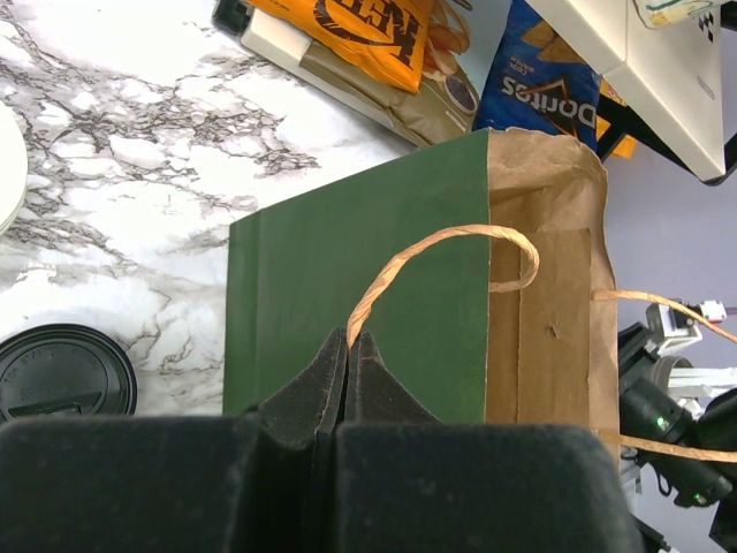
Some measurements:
Q1. Tell me the distance between the spot at pixel (597,160) and the spot at pixel (442,250).
[A] 11.4 cm
[B] 4.7 cm
[C] 17.6 cm
[D] 7.3 cm
A1. [A]

Q2. Based on this photo, what's the distance between the spot at pixel (440,179) and the spot at pixel (571,339)?
[A] 22.6 cm
[B] 12.2 cm
A2. [B]

Q3. The spot at pixel (61,407) or the spot at pixel (597,160): which one is nearer the camera?
[A] the spot at pixel (597,160)
[B] the spot at pixel (61,407)
A3. [A]

Q4. Which is closer: the spot at pixel (571,339), the spot at pixel (22,43)?
[A] the spot at pixel (571,339)
[B] the spot at pixel (22,43)
A4. [A]

Q5. Compute the depth of the spot at pixel (440,179) in camera coordinates.
[A] 4.7 cm
[B] 19.7 cm
[C] 9.6 cm
[D] 40.3 cm
A5. [B]

Q6. At what distance from the camera does the spot at pixel (442,250) appear?
[A] 18.9 cm
[B] 72.7 cm
[C] 37.1 cm
A6. [A]

